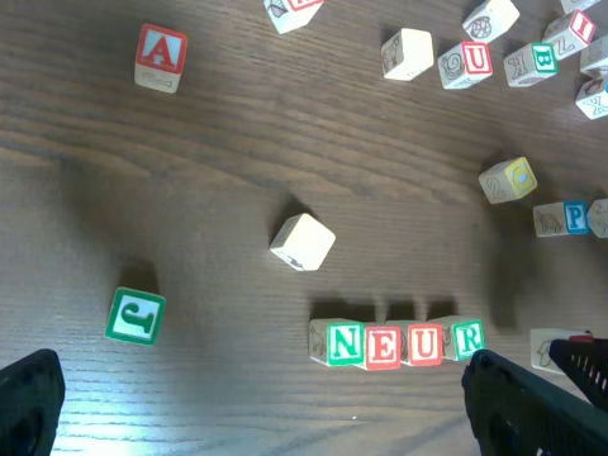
- In the camera on the hand, the pale-sided cube at (x=407, y=52) is how much up or down from the gripper center line (centimeters)? Digits only. Count up as positive.
= 5.4
- Which side would I find the pale-sided cube at (x=407, y=52) on relative to my fingers, left or right?
= right
- Does reaching the green cube at (x=137, y=309) mean moving the hand left or right?
= left
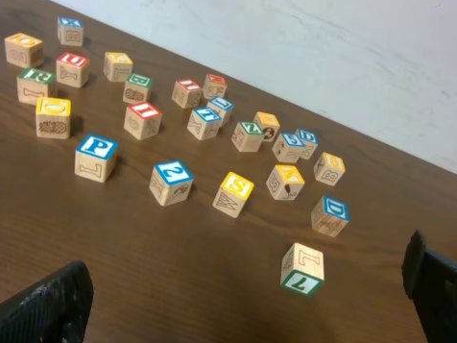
- Which side would I find the pale-sided cube at (x=172, y=176) on relative to my fingers, left or right?
= left
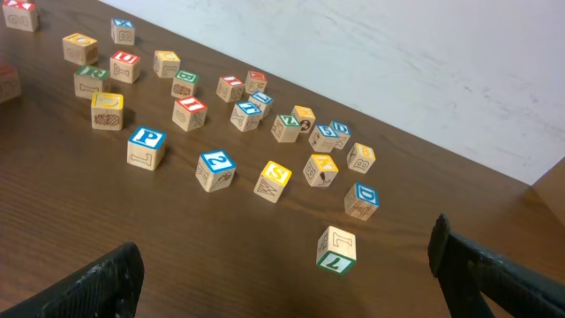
- Which side would I find the pale-sided cube at (x=216, y=166) on relative to my fingers, left or right?
= left
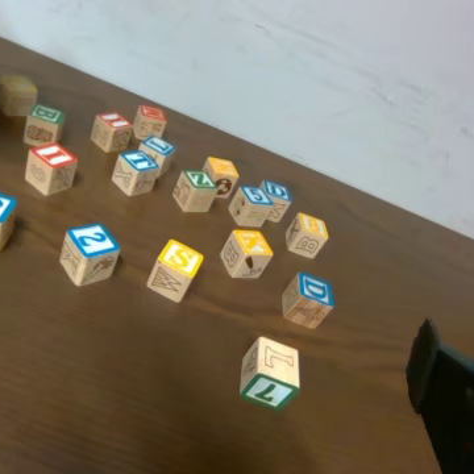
- Which side would I find the pale-sided cube at (x=270, y=381) on relative to my fingers, left or right?
= right
